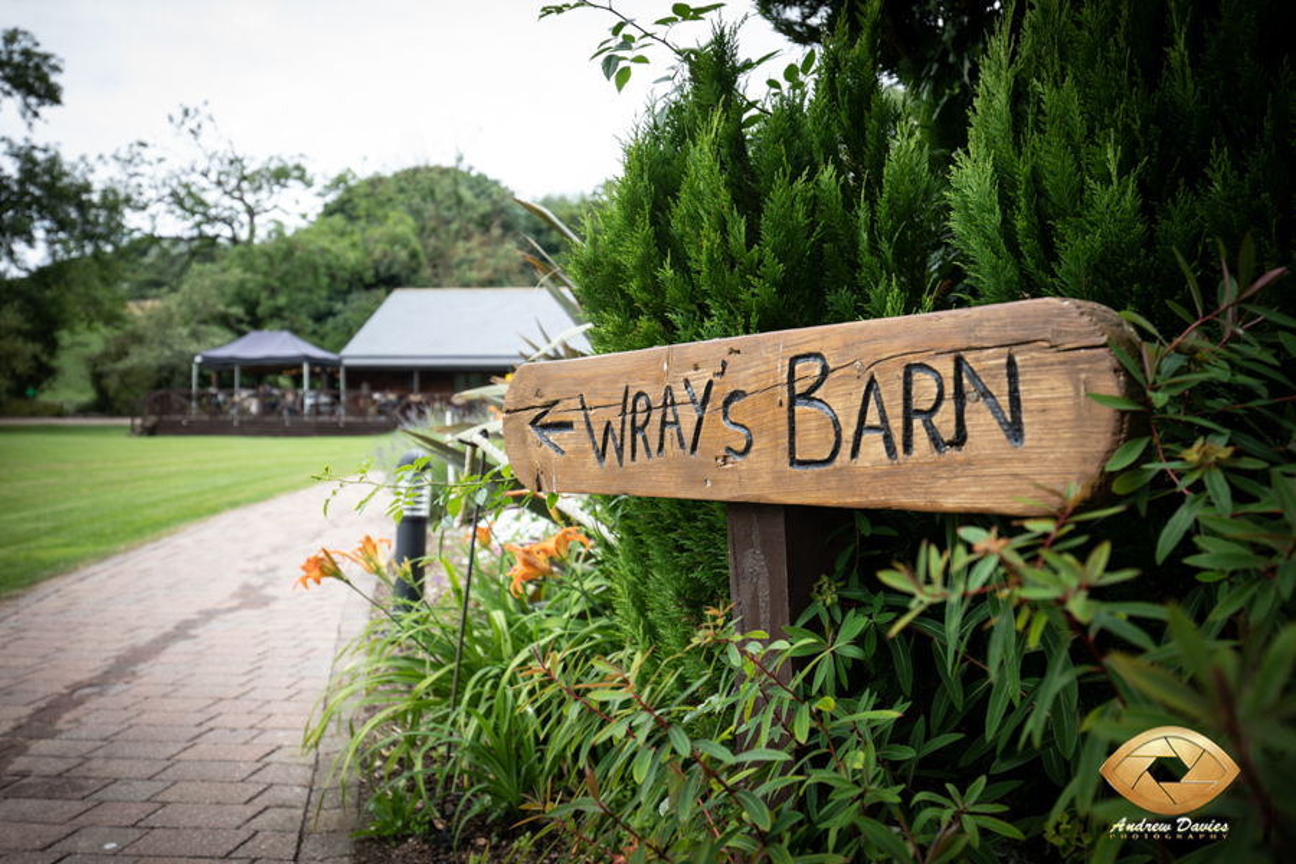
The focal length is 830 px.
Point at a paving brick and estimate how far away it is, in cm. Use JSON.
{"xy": [202, 815], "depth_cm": 133.7}
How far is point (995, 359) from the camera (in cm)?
68.8
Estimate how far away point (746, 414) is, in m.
0.837
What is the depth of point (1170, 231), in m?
0.775
